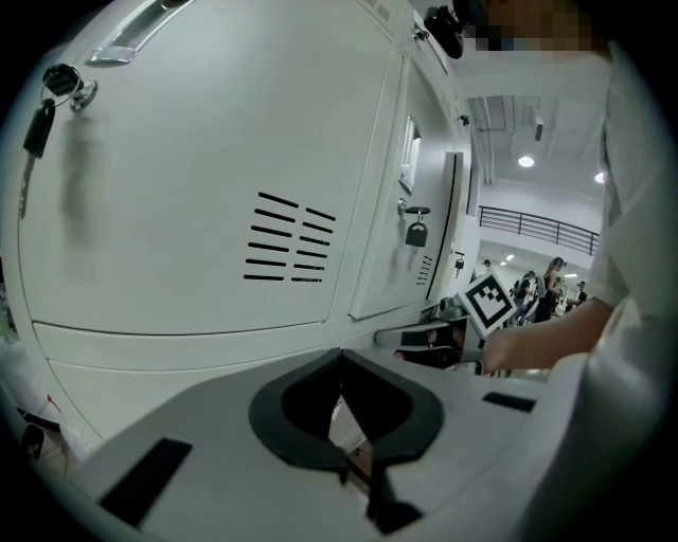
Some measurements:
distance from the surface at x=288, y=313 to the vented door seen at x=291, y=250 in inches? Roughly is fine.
2
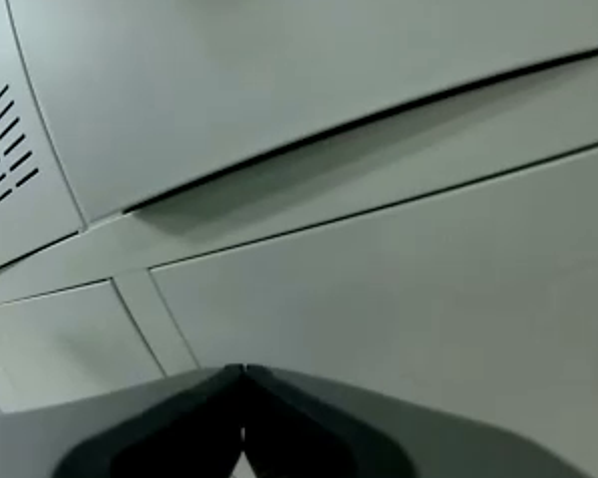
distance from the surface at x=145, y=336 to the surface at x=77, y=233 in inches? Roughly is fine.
3
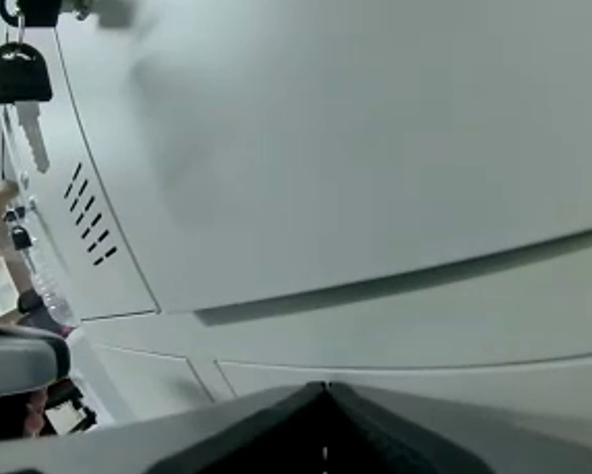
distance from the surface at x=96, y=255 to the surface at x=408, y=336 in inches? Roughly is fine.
9
